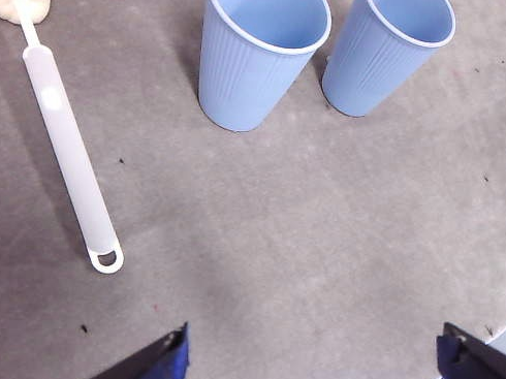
- the brush handle physical width: 18 mm
- estimated depth of the brush handle: 306 mm
- the brush handle len: 165 mm
- deeper object, the twin vs the cup: The cup
